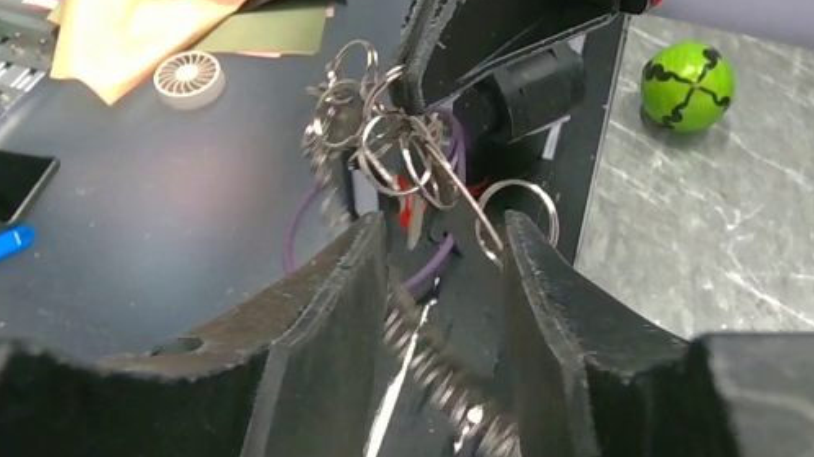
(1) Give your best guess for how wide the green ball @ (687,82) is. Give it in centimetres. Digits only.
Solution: 7.7
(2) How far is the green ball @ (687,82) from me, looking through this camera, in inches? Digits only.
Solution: 21.7
